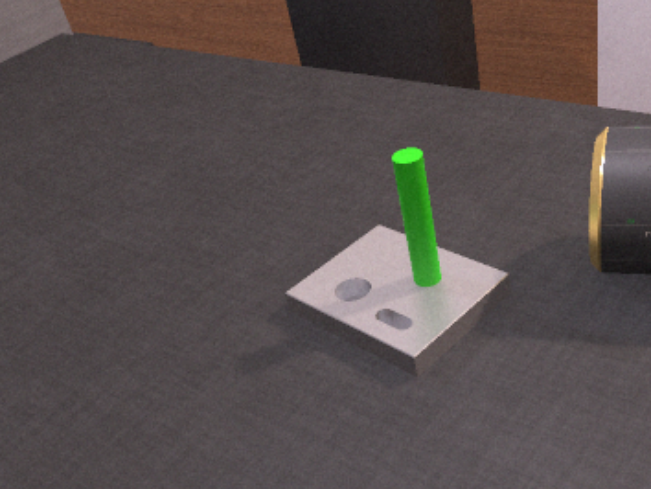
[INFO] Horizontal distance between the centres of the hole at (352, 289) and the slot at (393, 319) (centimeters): 3.3
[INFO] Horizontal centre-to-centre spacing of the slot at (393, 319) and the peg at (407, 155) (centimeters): 3.2
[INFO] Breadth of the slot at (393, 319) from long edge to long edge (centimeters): 0.9
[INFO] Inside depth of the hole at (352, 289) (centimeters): 1.1
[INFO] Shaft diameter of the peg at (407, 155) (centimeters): 1.3
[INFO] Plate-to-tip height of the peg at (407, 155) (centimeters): 6.6
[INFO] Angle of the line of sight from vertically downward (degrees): 57
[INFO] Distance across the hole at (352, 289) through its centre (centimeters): 1.8
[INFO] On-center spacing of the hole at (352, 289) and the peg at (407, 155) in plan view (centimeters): 3.6
